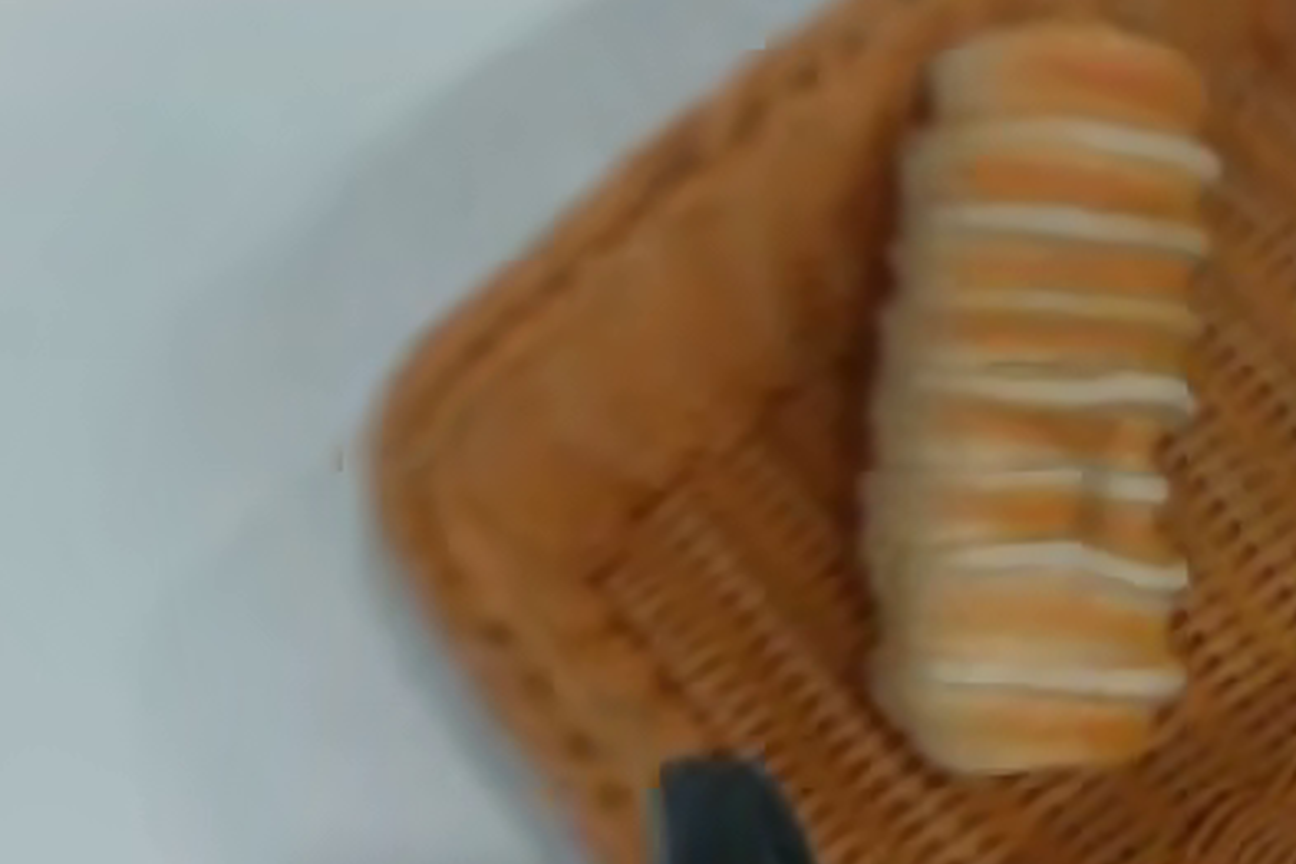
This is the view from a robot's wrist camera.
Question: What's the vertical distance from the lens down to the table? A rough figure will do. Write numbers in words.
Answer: eighteen inches

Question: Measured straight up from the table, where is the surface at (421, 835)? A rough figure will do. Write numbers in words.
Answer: zero inches

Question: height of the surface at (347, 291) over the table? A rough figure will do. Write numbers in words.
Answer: zero inches

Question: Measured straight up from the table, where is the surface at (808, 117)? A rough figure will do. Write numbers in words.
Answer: four inches

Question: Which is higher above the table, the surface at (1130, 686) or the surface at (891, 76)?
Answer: the surface at (891, 76)

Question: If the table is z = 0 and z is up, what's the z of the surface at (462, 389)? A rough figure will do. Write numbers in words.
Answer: four inches

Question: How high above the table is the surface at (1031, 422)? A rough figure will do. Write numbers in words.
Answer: three inches

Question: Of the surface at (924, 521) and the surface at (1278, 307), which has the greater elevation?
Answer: the surface at (924, 521)

